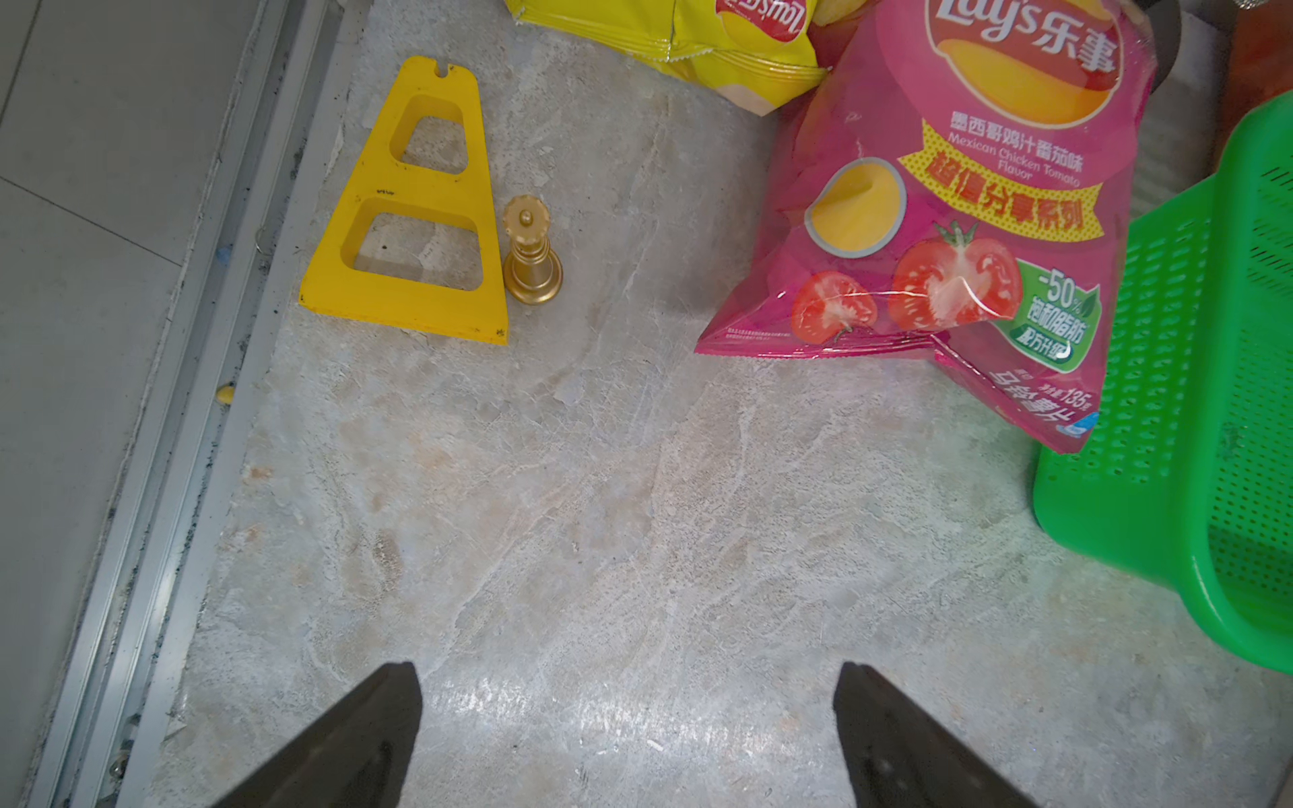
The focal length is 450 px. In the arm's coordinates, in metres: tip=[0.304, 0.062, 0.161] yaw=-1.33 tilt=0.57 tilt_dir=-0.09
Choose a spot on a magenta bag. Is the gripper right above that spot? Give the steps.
Magenta bag: pixel (965, 209)
Going straight down, the gripper lands at: (573, 540)
Gap right in the picture ≈ 0.153 m
Gap up in the picture ≈ 0.138 m
Picture right, in the arm's axes = (cos(yaw), sin(yaw)) = (cos(-1.33), sin(-1.33)) = (0.238, -0.971)
Picture up, in the arm's axes = (-sin(yaw), cos(yaw)) = (0.971, 0.238)
Move = gap right × picture right + gap up × picture up = 0.153 × (0.238, -0.971) + 0.138 × (0.971, 0.238) = (0.170, -0.116) m
Goal = tip + move = (0.304, 0.062) + (0.170, -0.116) = (0.474, -0.054) m
Distance to move = √(0.170² + (-0.116)²) = 0.206 m
Lined up (within 0.02 m)? 0.206 ≥ 0.02, so no
